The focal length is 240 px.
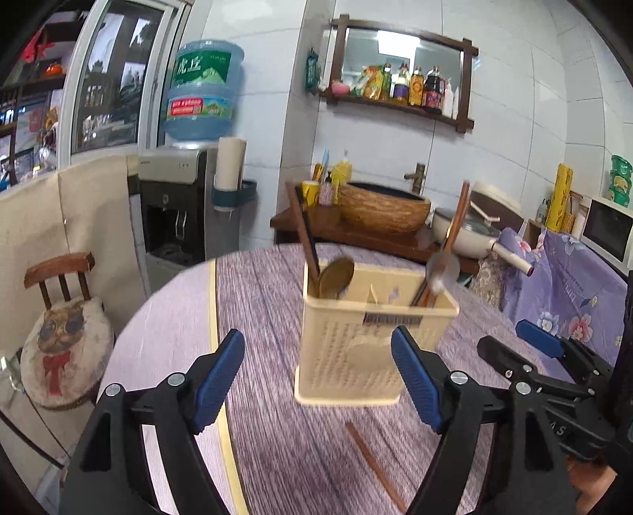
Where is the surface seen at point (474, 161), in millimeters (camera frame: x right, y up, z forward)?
(789, 523, 950)

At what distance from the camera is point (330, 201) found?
109.8 centimetres

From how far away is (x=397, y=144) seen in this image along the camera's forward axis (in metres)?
1.028

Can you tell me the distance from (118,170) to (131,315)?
0.581 m

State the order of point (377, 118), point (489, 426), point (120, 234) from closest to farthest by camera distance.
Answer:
1. point (489, 426)
2. point (120, 234)
3. point (377, 118)

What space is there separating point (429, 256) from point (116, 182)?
3.698ft

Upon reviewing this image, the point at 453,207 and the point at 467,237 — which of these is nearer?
the point at 467,237

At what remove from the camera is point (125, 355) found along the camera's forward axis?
24.0 centimetres

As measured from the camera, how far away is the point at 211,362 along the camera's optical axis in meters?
0.083

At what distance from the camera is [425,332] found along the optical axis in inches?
7.72

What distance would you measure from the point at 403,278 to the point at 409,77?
3.623 feet

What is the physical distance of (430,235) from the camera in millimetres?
938

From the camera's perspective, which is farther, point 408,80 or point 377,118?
point 377,118

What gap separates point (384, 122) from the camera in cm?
100.0

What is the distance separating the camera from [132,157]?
2.046ft

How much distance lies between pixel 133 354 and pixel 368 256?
1.904ft

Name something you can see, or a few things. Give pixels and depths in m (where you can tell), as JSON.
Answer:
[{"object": "cream plastic utensil basket", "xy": [356, 349], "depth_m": 0.202}, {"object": "cat cushion", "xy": [63, 337]}, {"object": "bronze spoon", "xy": [336, 273], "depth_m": 0.222}, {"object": "silver spoon", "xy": [443, 271], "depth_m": 0.214}, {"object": "water dispenser", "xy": [178, 206]}]

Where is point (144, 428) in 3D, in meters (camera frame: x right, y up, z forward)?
(-0.187, -0.175, 0.166)
